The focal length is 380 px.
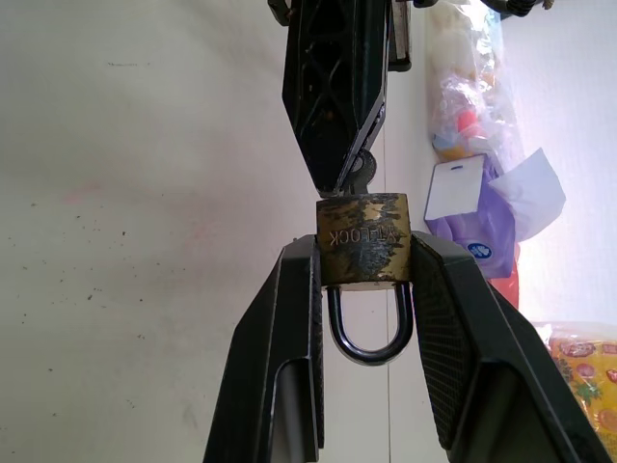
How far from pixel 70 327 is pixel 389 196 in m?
0.125

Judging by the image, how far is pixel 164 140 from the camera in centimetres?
18.5

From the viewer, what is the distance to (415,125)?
1.507 feet

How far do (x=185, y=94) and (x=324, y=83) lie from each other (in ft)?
0.405

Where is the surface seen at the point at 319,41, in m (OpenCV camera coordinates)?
(0.004, -0.050, 0.100)

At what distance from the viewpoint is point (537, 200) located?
395mm

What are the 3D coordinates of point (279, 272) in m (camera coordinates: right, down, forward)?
(-0.005, 0.008, 0.078)

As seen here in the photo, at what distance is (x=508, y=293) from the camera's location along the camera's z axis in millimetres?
484

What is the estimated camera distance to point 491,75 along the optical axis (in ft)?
1.568

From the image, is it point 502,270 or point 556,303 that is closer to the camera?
point 502,270

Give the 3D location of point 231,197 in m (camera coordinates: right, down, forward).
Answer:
(-0.040, -0.019, 0.214)

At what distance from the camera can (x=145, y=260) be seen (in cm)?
16.7

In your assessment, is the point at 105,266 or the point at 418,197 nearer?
the point at 105,266

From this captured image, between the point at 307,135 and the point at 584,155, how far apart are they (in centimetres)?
68.2

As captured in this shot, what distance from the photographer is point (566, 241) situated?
609mm

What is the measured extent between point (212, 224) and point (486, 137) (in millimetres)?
359

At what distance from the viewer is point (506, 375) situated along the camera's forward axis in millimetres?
56

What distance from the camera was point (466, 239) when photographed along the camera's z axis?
0.415 metres

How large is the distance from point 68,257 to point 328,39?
12.1 centimetres

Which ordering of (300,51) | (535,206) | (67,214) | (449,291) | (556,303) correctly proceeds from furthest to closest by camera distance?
(556,303) → (535,206) → (67,214) → (300,51) → (449,291)

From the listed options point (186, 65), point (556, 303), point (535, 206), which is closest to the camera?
point (186, 65)

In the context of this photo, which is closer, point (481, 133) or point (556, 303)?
point (481, 133)

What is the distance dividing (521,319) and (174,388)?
5.92 inches
